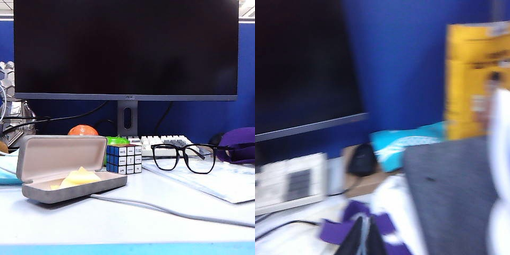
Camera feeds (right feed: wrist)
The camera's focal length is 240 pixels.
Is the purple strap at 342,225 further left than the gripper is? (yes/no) yes
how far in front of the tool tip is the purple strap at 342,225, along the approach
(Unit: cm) 18.2cm
